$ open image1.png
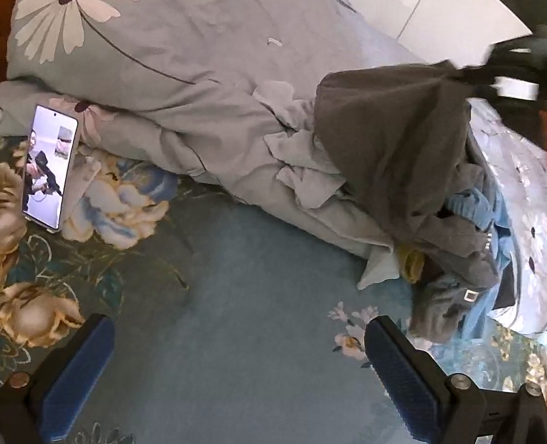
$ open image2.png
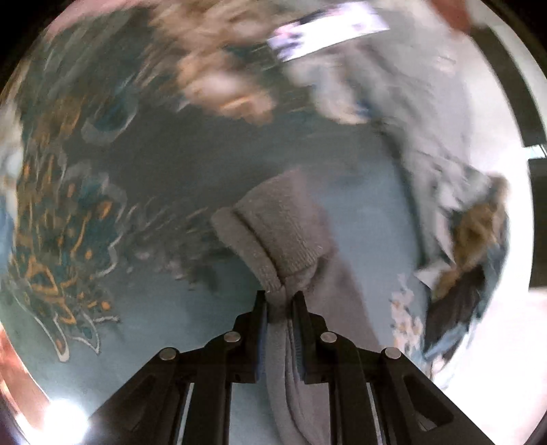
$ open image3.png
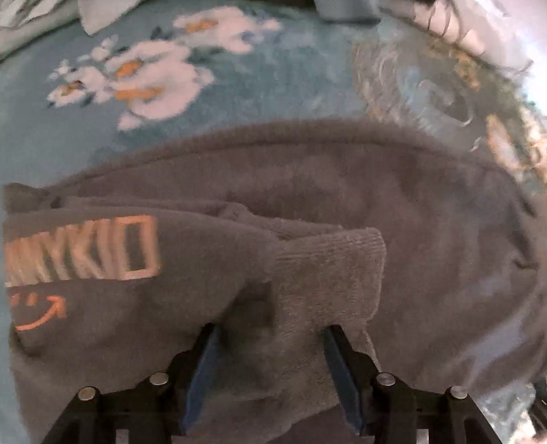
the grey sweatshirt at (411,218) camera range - 6 inches
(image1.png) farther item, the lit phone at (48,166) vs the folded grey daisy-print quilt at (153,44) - the folded grey daisy-print quilt
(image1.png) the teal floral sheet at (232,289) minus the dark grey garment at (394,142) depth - 4 inches
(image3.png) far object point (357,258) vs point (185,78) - point (185,78)
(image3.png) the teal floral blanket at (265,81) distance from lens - 7 inches
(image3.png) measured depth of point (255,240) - 4 inches
